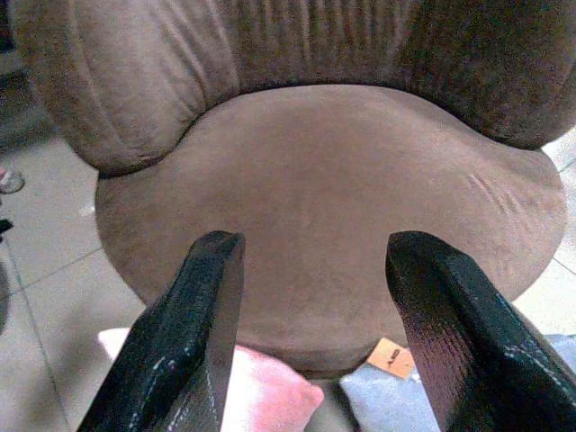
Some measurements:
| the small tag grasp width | 4.5 centimeters |
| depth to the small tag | 41.5 centimeters |
